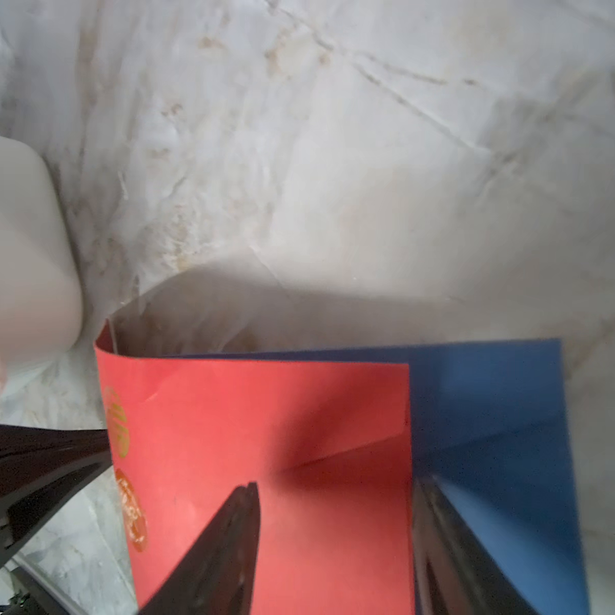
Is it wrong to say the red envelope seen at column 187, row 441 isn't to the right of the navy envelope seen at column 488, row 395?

No.

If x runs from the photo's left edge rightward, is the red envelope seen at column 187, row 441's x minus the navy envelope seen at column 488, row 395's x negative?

Yes.

